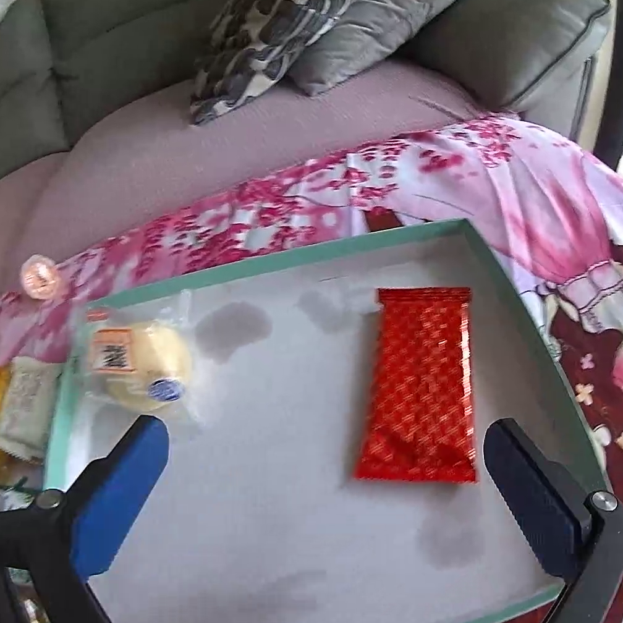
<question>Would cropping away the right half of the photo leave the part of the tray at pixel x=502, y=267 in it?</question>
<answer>no</answer>
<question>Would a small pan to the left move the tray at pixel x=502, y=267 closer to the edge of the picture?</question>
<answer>yes</answer>
